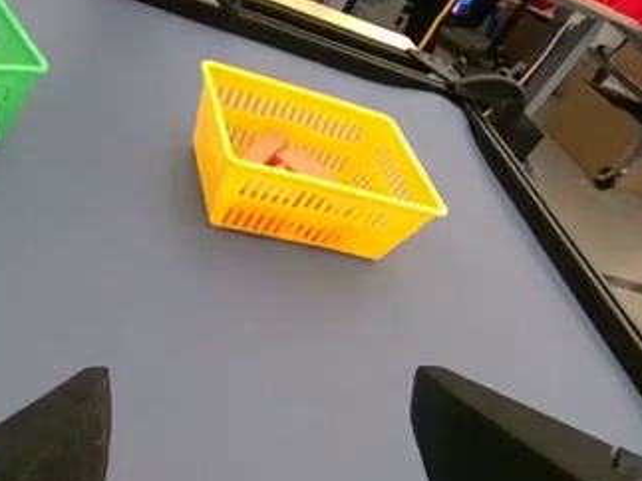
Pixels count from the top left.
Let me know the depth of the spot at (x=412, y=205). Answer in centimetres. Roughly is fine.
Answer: I'd say 40 cm.
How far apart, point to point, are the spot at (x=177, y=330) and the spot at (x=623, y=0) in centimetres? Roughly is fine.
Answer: About 291 cm apart.
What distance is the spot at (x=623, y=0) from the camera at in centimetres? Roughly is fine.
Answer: The spot at (x=623, y=0) sits about 279 cm away.
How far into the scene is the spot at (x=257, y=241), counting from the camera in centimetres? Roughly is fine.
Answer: The camera is 40 cm from the spot at (x=257, y=241).
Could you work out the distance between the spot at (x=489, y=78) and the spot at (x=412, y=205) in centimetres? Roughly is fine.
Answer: Best guess: 39 cm.
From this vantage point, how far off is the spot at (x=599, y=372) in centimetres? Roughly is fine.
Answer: Looks like 48 cm.
